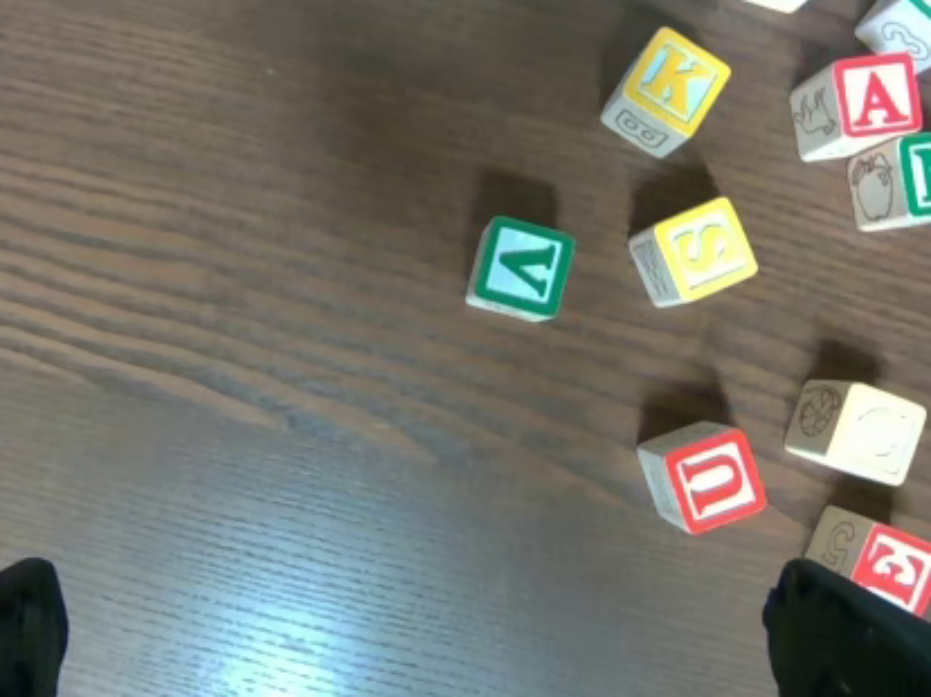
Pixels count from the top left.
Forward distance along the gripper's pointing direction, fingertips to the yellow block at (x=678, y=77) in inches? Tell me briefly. About 8.1 inches, forward only.
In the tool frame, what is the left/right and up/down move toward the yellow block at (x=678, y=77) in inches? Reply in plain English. 3.8 inches to the right and 1.7 inches up in the tool frame.
